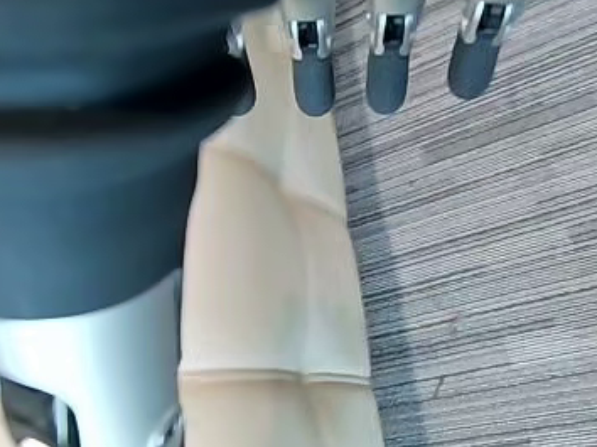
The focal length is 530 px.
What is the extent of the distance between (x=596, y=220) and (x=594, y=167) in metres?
0.064

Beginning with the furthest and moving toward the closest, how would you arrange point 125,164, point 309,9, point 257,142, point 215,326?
point 257,142 > point 215,326 > point 309,9 > point 125,164

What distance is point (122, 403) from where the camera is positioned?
68 millimetres

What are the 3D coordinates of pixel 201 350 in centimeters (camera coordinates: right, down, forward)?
(-6.9, 9.0, 38.1)

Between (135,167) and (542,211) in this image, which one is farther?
(542,211)

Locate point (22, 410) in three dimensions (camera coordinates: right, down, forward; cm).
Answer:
(-3.3, 2.3, 6.5)

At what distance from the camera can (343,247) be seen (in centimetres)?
63.5

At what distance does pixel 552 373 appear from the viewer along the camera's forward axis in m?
0.602

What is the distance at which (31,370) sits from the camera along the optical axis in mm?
60

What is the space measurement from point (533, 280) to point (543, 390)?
12.2cm

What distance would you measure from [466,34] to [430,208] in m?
0.576

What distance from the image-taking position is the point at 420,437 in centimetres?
64.5

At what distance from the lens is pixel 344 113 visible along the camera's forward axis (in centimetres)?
81.7

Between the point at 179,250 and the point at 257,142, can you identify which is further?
the point at 257,142

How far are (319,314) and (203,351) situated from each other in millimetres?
165

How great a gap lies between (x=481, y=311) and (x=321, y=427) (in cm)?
29.0

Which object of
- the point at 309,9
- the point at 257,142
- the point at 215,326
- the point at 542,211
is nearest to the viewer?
the point at 309,9

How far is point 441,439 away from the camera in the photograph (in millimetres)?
634

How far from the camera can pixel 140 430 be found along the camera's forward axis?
73 mm

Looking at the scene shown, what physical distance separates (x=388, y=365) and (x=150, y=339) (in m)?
0.652

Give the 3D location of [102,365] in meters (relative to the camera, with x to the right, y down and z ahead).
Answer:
(-0.023, 0.017, 0.063)

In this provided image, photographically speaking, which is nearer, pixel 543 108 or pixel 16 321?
pixel 16 321

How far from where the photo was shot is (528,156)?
0.675m
